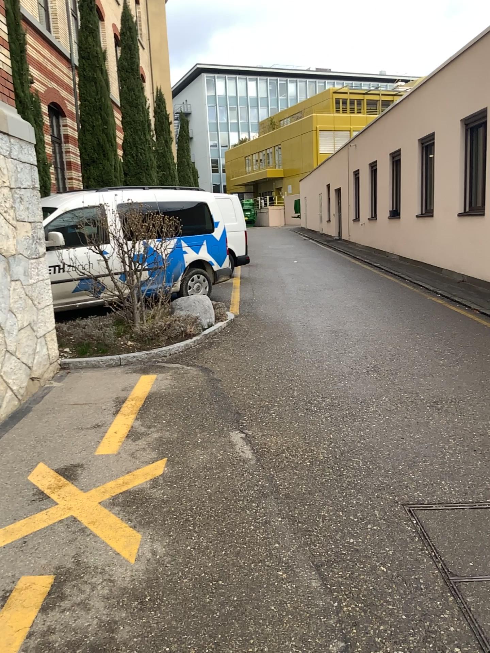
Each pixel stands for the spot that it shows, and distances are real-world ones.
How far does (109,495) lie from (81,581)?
0.62 m

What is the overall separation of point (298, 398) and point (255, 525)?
5.85 ft

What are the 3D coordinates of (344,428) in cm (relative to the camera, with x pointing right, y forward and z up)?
(70, 378, -76)

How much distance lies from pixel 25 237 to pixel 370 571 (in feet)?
12.3

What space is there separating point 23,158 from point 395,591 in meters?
4.22

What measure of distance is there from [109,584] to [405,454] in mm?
1954

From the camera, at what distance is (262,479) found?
312cm

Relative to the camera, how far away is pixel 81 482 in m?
3.11

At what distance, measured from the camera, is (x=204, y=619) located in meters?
2.07

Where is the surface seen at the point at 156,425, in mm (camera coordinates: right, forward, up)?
(-634, 3898, -767)

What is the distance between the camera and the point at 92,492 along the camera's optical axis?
111 inches

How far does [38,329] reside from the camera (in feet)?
15.7

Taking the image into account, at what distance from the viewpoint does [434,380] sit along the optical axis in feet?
15.8

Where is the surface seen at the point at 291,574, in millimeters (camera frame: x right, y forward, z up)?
(199, 2297, -1078)

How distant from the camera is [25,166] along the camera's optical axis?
4602 mm

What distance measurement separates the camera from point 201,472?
3.22 metres

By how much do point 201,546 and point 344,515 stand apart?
29.1 inches

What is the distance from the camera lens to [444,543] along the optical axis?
8.14ft
